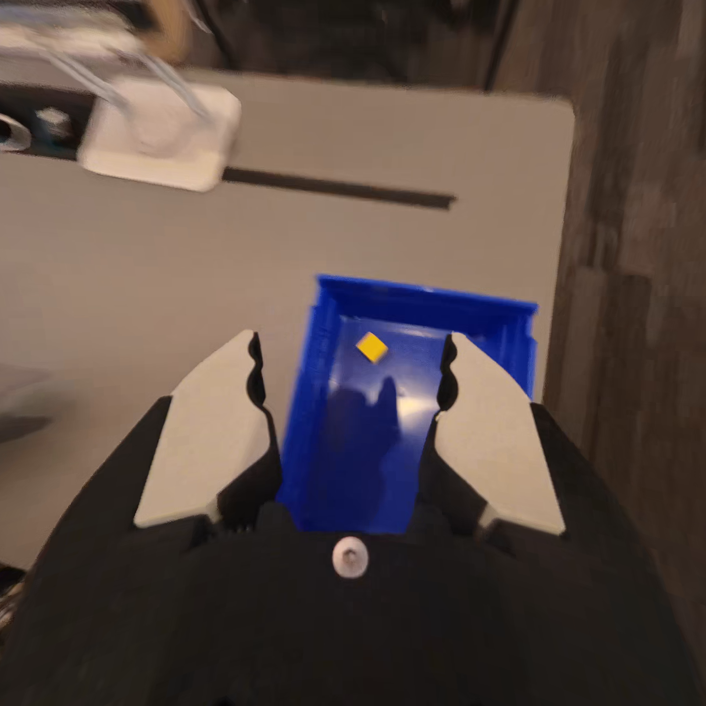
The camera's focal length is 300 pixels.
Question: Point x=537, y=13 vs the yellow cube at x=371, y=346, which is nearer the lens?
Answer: The yellow cube at x=371, y=346

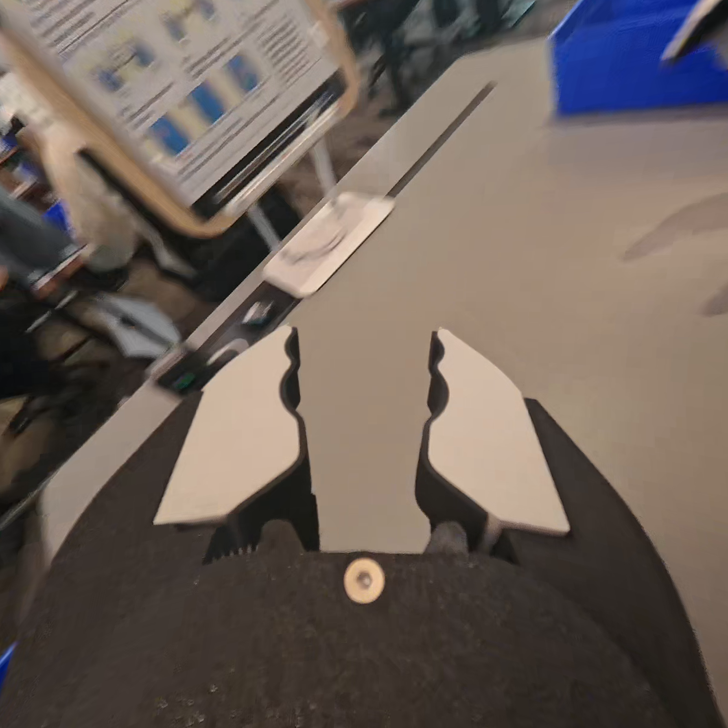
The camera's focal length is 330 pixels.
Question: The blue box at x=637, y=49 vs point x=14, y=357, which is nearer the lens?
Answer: The blue box at x=637, y=49

